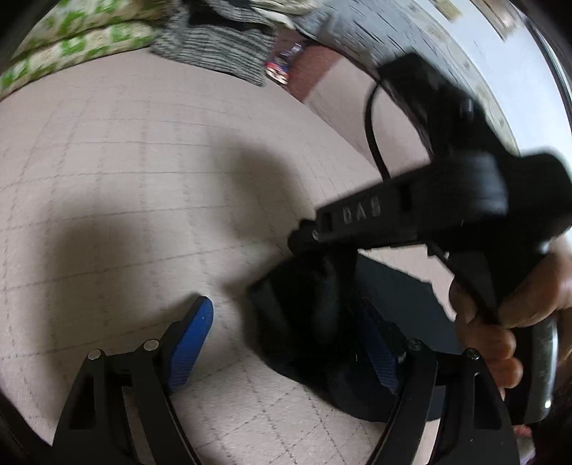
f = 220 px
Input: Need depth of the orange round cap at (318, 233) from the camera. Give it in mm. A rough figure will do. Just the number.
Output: no orange round cap in view
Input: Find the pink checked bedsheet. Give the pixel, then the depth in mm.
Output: (142, 178), 133 mm
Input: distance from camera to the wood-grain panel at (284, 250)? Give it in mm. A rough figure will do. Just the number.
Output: not in view
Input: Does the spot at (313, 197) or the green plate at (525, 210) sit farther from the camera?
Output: no green plate in this image
